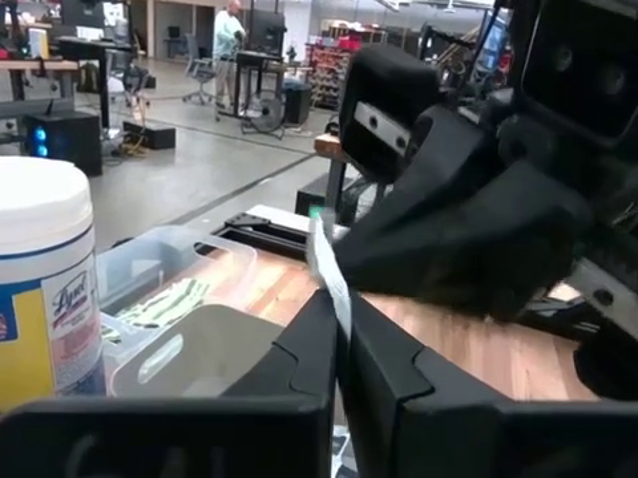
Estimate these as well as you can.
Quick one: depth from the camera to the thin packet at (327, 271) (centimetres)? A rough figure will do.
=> 10
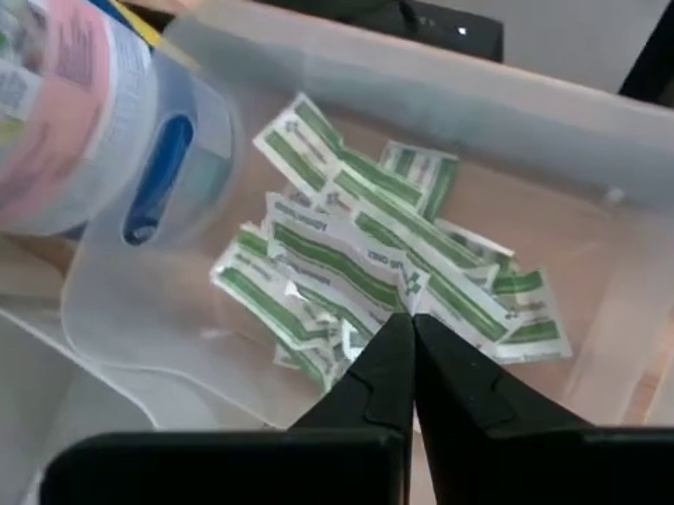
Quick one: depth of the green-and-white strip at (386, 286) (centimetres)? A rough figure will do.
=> 18
